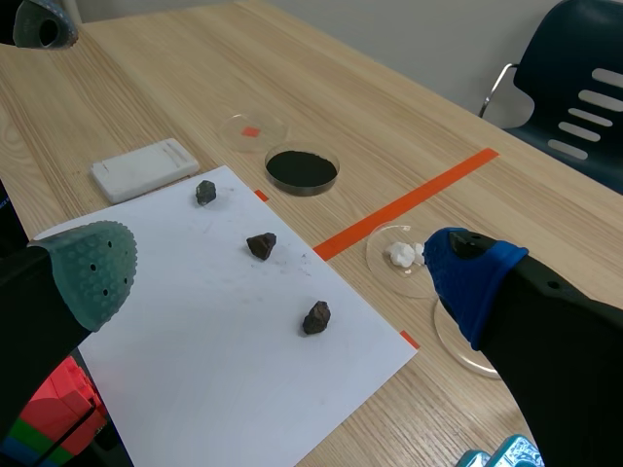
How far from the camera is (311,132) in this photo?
1.709 ft

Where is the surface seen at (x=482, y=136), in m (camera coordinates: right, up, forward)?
(0.244, 0.141, 0.562)

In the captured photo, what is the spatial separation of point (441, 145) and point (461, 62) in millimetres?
741

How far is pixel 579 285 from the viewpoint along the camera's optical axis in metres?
0.39

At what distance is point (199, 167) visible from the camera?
0.44m

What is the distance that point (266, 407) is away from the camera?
0.911 ft

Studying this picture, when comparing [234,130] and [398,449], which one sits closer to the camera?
[398,449]

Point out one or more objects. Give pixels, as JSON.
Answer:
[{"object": "blue tube rack", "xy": [497, 457]}]

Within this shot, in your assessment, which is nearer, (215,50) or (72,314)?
(72,314)

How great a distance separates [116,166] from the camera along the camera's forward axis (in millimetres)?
413

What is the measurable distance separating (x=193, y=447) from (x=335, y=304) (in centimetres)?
15.5

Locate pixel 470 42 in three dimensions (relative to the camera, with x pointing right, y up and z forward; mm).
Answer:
(436, 540, 1075)

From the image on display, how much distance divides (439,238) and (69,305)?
97mm

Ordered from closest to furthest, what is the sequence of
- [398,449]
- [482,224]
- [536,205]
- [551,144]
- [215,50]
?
[398,449]
[482,224]
[536,205]
[215,50]
[551,144]

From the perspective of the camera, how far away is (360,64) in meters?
0.69

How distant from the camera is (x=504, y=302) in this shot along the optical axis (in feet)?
0.29

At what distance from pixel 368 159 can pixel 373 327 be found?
9.50 inches

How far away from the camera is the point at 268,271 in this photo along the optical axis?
0.36 m
